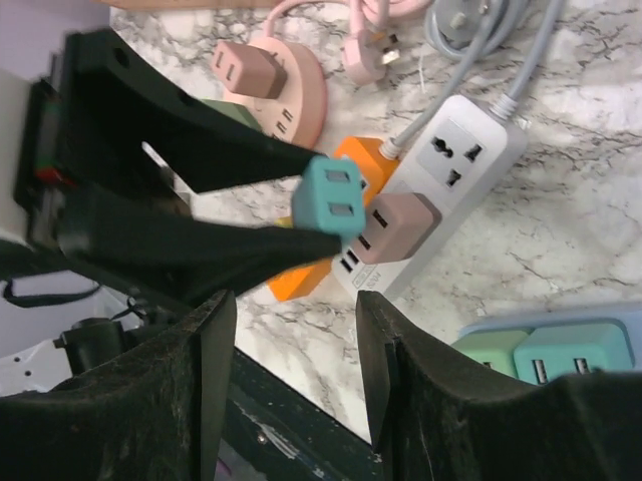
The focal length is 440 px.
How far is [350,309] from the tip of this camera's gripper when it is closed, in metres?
0.227

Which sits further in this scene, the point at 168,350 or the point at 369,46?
the point at 369,46

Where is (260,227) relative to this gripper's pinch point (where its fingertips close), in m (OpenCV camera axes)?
(-0.018, -0.025, 0.037)

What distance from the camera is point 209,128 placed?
0.189 m

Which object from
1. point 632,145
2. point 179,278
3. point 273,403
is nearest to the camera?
point 179,278

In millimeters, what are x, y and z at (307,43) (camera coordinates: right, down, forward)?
(-12, -169, 373)

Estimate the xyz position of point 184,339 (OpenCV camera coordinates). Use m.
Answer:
(-0.030, 0.022, 0.095)

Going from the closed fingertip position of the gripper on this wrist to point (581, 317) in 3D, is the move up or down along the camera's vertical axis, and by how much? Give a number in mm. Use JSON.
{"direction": "down", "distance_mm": 21}

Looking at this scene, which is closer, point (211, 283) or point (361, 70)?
point (211, 283)

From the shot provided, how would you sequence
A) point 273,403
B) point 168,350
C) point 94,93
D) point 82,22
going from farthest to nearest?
point 82,22 → point 273,403 → point 94,93 → point 168,350

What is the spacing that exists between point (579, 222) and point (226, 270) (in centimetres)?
19.8

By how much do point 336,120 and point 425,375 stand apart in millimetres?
310

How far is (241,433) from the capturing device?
49.8cm

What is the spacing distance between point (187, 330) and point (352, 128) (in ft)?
0.909

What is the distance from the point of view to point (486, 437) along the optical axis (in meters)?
0.050

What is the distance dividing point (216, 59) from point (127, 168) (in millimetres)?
194

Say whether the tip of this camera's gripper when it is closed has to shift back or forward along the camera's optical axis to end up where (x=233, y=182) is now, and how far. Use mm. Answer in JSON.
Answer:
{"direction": "forward", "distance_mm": 82}

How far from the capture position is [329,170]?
8.41 inches

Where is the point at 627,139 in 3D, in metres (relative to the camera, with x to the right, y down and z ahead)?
(0.161, -0.053, 0.228)

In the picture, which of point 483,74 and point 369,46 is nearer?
point 483,74

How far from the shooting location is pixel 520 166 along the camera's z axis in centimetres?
26.6

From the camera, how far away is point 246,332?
1.558ft

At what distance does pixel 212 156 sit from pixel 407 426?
0.164 metres

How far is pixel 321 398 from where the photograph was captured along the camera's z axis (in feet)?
1.333

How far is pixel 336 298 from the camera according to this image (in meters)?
0.380

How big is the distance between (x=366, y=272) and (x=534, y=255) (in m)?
0.111

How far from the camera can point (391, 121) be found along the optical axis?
32.4 cm
